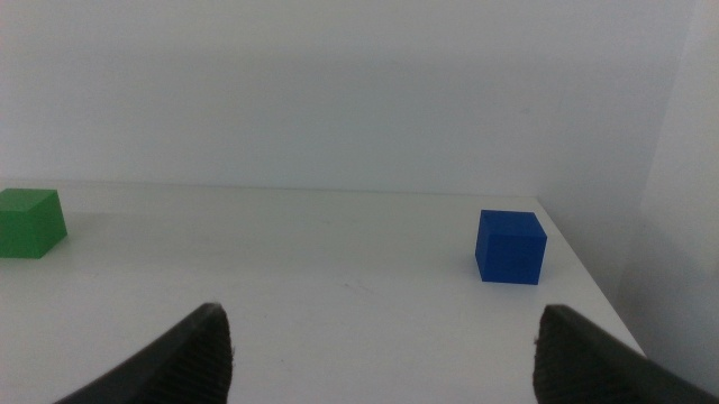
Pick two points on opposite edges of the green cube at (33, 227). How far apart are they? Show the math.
Physical span: about 6.8 cm
Edges: (33, 190), (33, 257)
Apparent span = 257 - 190 = 67 px
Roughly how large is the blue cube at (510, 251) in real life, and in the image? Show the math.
Physical span: about 6.9 cm
Edges: (509, 281), (512, 212)
Apparent span = sqrt((512 - 509)^2 + (281 - 212)^2) = 69 px
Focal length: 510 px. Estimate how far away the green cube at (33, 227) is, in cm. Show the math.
Distance from the camera = focal length * physical span / apparent span = 510 * 6.8 / 67 = 51.8 cm
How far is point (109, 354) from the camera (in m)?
0.375
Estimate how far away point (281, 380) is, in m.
0.356
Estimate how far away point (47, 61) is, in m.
0.627
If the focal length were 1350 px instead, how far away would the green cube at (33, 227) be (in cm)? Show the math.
Distance from the camera = focal length * physical span / apparent span = 1350 * 6.8 / 67 = 137.0 cm
